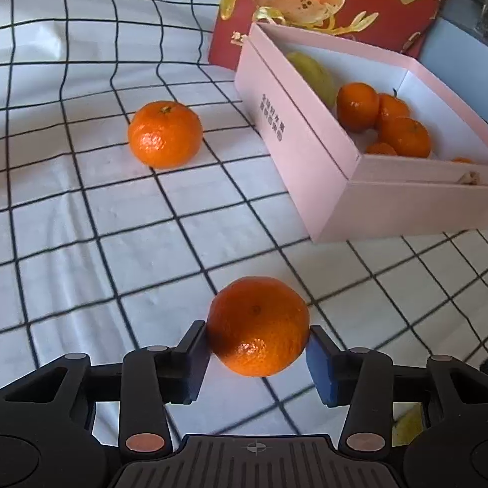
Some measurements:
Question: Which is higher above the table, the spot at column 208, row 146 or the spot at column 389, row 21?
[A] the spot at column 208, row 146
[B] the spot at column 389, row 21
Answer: B

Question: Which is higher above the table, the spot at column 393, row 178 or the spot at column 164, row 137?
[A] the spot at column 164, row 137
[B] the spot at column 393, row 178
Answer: B

